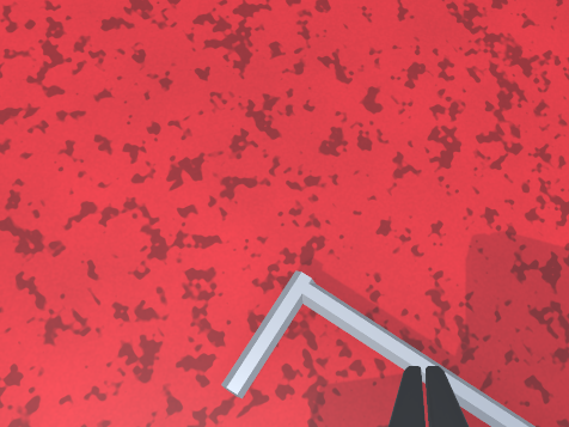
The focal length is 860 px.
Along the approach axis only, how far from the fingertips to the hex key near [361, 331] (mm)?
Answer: 25 millimetres.
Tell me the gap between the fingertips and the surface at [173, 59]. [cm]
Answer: 9.5 centimetres.
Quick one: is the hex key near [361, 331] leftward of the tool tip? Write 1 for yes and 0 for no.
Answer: 1
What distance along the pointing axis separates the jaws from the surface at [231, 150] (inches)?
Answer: 2.3 inches.
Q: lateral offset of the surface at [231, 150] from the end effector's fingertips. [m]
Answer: Left: 0.041 metres.
